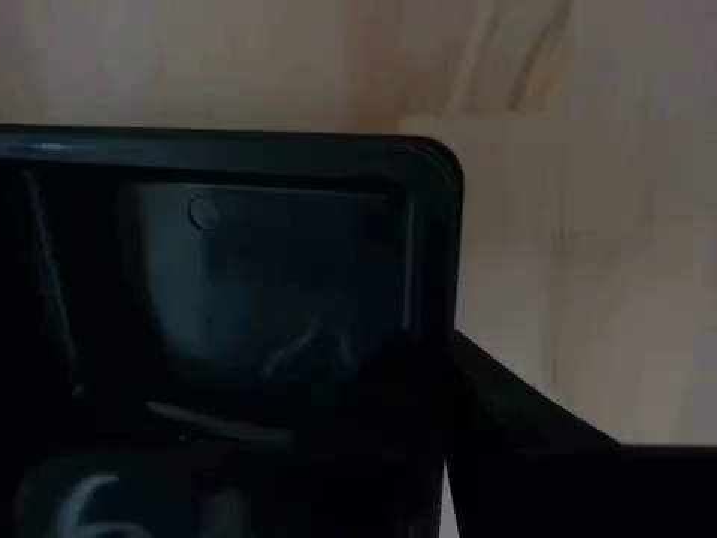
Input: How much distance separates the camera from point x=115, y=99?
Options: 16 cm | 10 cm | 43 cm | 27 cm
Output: 16 cm
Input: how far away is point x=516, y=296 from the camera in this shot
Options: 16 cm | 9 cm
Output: 16 cm
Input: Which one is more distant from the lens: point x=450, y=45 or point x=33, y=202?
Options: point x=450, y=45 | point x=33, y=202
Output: point x=33, y=202
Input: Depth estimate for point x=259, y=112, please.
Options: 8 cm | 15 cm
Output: 15 cm
